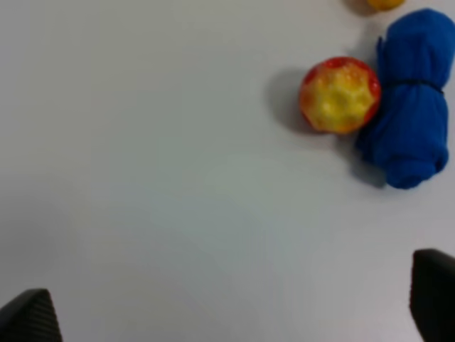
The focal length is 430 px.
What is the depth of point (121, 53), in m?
0.418
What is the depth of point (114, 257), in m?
0.363
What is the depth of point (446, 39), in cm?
38.3
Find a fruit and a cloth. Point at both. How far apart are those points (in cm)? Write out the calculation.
Fruit: pixel (339, 95), depth ~ 35.8 cm
Cloth: pixel (411, 127), depth ~ 36.5 cm
Offset across the image ~ 6.7 cm
Depth offset = 36.5 - 35.8 = 0.7 cm
Distance = sqrt(offset across the image**2 + depth offset**2) = sqrt(6.7**2 + 0.7**2) = 6.7 cm
